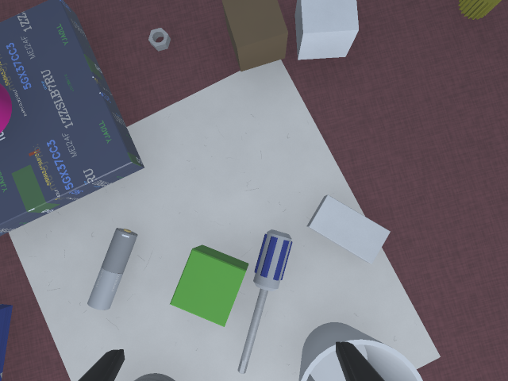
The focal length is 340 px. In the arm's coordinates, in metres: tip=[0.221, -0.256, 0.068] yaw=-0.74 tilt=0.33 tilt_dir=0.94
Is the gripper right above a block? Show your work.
Block: at (209, 284)
Spot straight below the gripper: (248, 281)
Gap right in the picture ≈ -0.025 m
Gap up in the picture ≈ 0.007 m
Picture right, in the arm's axes = (cos(yaw), sin(yaw)) = (cos(-0.74), sin(-0.74)) = (0.738, -0.674)
Picture up, in the arm's axes = (-sin(yaw), cos(yaw)) = (0.674, 0.738)
Move = gap right × picture right + gap up × picture up = -0.025 × (0.738, -0.674) + 0.007 × (0.674, 0.738) = (-0.014, 0.022) m
Goal = tip + move = (0.221, -0.256) + (-0.014, 0.022) = (0.207, -0.234) m
Distance to move = √((-0.014)² + 0.022²) = 0.026 m
Lined up (within 0.02 m)? 0.026 ≥ 0.02, so no
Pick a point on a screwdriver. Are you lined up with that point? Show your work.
Screwdriver: at (266, 281)
Spot straight below the gripper: (248, 281)
Gap right in the picture ≈ 0.016 m
Gap up in the picture ≈ 0.004 m
Picture right, in the arm's axes = (cos(yaw), sin(yaw)) = (cos(-0.74), sin(-0.74)) = (0.738, -0.674)
Picture up, in the arm's axes = (-sin(yaw), cos(yaw)) = (0.674, 0.738)
Move = gap right × picture right + gap up × picture up = 0.016 × (0.738, -0.674) + 0.004 × (0.674, 0.738) = (0.015, -0.008) m
Goal = tip + move = (0.221, -0.256) + (0.015, -0.008) = (0.236, -0.264) m
Distance to move = √(0.015² + (-0.008)²) = 0.017 m
Lined up (within 0.02 m)? 0.017 < 0.02, so yes
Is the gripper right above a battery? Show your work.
Battery: at (112, 269)
Spot straight below the gripper: (248, 281)
Gap right in the picture ≈ -0.109 m
Gap up in the picture ≈ 0.016 m
Picture right, in the arm's axes = (cos(yaw), sin(yaw)) = (cos(-0.74), sin(-0.74)) = (0.738, -0.674)
Picture up, in the arm's axes = (-sin(yaw), cos(yaw)) = (0.674, 0.738)
Move = gap right × picture right + gap up × picture up = -0.109 × (0.738, -0.674) + 0.016 × (0.674, 0.738) = (-0.070, 0.085) m
Goal = tip + move = (0.221, -0.256) + (-0.070, 0.085) = (0.151, -0.171) m
Distance to move = √((-0.070)² + 0.085²) = 0.110 m
Lined up (within 0.02 m)? 0.110 ≥ 0.02, so no
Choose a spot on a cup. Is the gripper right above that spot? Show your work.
Cup: at (330, 364)
Spot straight below the gripper: (248, 281)
Gap right in the picture ≈ 0.066 m
Gap up in the picture ≈ -0.066 m
Picture right, in the arm's axes = (cos(yaw), sin(yaw)) = (cos(-0.74), sin(-0.74)) = (0.738, -0.674)
Picture up, in the arm's axes = (-sin(yaw), cos(yaw)) = (0.674, 0.738)
Move = gap right × picture right + gap up × picture up = 0.066 × (0.738, -0.674) + (-0.066) × (0.674, 0.738) = (0.004, -0.093) m
Goal = tip + move = (0.221, -0.256) + (0.004, -0.093) = (0.225, -0.349) m
Distance to move = √(0.004² + (-0.093)²) = 0.093 m
Lined up (within 0.02 m)? 0.093 ≥ 0.02, so no
